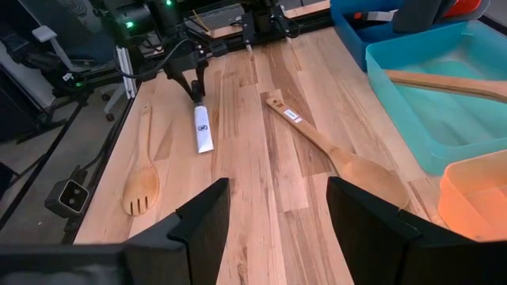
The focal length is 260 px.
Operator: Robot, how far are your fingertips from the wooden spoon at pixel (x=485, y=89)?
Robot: Looks like 0.372 metres.
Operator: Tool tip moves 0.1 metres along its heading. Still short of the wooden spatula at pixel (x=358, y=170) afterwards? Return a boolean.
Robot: True
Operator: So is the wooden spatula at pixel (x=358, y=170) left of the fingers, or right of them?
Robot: Hmm, right.
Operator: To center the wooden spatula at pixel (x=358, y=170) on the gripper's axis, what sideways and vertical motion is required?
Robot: The gripper should go 0.127 metres to the right and 0.104 metres down.
